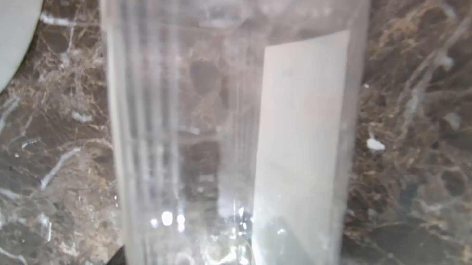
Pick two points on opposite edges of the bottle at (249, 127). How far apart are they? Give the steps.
Physical size ≈ 12.8 cm
Opposite edges: (111, 127), (354, 127)
Size in the image = 354 - 111 = 243 px
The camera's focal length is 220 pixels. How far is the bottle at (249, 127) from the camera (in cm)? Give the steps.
Distance from the camera = focal length × physical size / size in the image = 220 × 12.8 / 243 = 11.6 cm
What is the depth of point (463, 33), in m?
0.088
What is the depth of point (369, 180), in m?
0.099
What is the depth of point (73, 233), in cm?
14.0
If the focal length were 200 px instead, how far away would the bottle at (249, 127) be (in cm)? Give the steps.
Distance from the camera = focal length × physical size / size in the image = 200 × 12.8 / 243 = 10.5 cm
